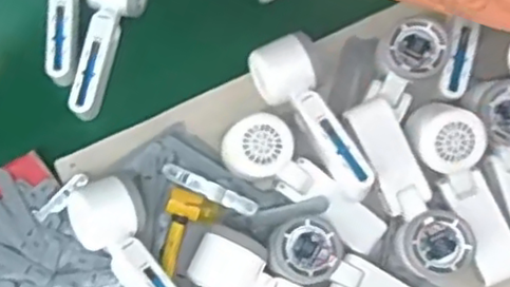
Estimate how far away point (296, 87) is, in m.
0.60
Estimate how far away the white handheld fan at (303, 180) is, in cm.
61.8
